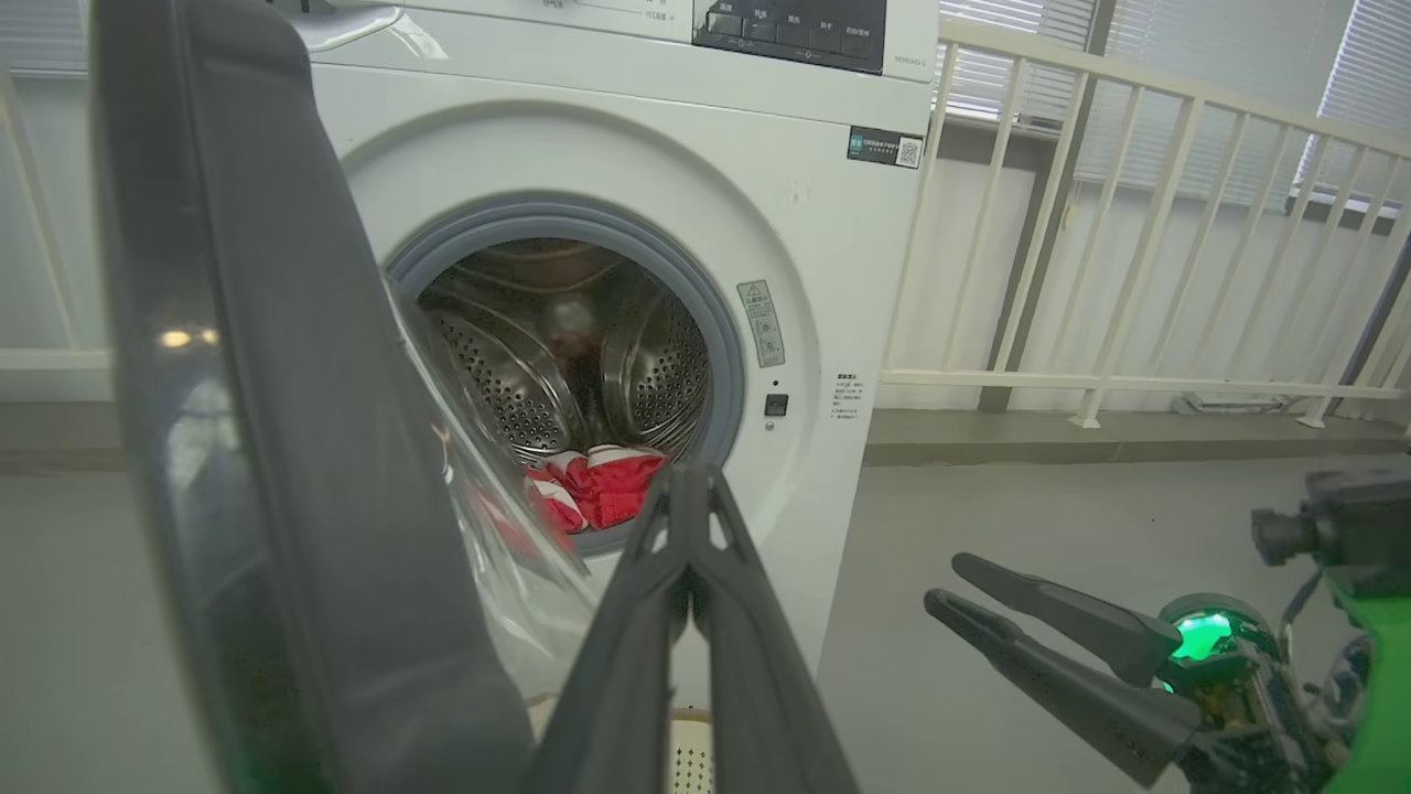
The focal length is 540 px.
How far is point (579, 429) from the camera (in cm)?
84.3
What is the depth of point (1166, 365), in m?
1.681
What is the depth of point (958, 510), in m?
1.207
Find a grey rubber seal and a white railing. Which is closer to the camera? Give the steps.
Grey rubber seal: pixel (516, 216), depth ~ 40.3 cm
White railing: pixel (1295, 373), depth ~ 179.9 cm
Depths: 40.3 < 179.9
Closer: grey rubber seal
